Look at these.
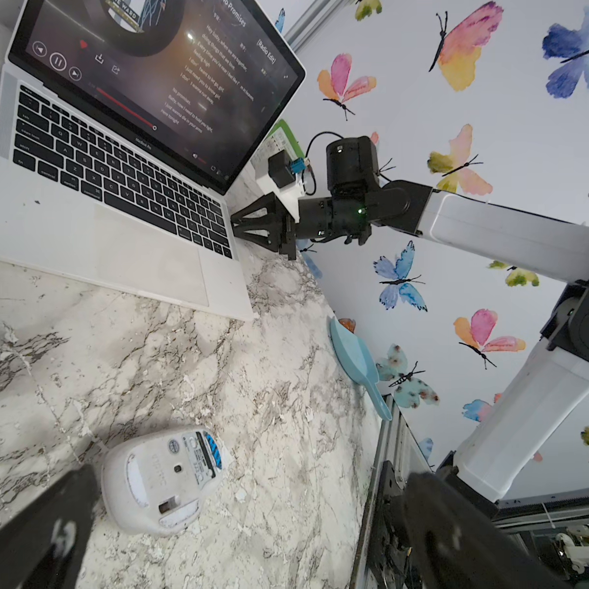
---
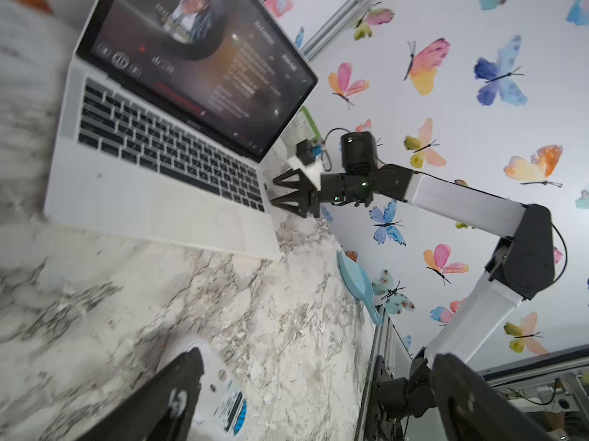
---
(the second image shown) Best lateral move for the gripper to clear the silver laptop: right.
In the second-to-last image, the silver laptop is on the left.
